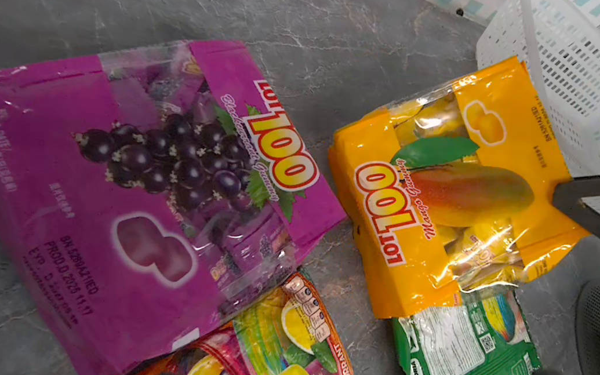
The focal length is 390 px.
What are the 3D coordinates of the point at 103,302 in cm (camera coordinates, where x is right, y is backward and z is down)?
(-7.7, -16.9, 4.3)

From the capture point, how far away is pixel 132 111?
0.207 m

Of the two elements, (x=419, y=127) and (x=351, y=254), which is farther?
(x=351, y=254)

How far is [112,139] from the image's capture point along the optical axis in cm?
19.7

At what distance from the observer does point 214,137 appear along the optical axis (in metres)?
0.227

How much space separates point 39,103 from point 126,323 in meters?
0.095

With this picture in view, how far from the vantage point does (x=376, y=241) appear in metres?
0.261

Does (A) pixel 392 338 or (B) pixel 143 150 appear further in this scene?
(A) pixel 392 338

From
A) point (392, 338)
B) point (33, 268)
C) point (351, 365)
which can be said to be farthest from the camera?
point (392, 338)

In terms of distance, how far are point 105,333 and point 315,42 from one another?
0.950ft

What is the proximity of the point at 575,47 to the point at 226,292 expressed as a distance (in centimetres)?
58.9

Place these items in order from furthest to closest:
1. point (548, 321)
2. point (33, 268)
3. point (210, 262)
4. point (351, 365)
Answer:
point (548, 321) → point (351, 365) → point (210, 262) → point (33, 268)

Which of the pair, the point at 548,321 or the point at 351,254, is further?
the point at 548,321

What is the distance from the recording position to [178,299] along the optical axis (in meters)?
0.184

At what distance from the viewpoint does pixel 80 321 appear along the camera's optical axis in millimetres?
164

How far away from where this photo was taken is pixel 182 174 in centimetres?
21.1

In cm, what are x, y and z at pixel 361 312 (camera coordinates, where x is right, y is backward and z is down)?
(4.9, -29.7, 9.0)

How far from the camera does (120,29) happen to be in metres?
0.284

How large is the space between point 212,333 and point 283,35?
0.797ft

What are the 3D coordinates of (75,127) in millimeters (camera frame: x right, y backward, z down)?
(-99, -189, -26)

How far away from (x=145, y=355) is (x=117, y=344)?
0.040 ft

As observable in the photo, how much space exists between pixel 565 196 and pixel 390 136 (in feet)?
0.406

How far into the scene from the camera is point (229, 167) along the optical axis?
22.6cm
